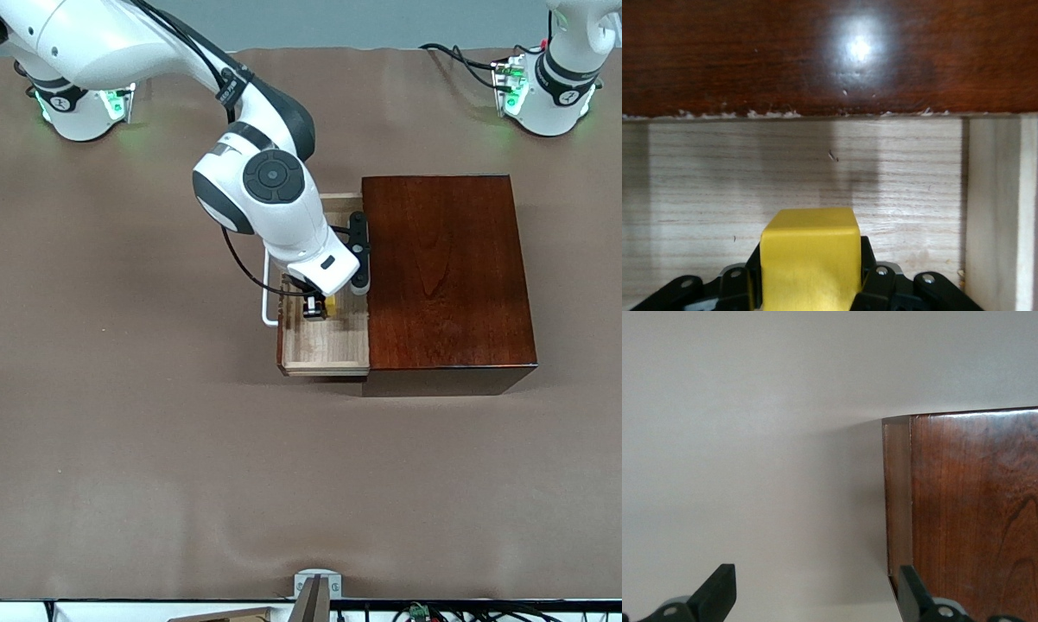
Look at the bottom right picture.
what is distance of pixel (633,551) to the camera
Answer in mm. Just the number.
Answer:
603
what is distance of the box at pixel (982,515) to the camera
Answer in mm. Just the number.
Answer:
360
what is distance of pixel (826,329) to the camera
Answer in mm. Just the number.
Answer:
533
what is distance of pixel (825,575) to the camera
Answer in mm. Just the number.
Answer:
603
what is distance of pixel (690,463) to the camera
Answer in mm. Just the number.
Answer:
574
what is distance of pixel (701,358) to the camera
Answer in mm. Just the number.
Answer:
544
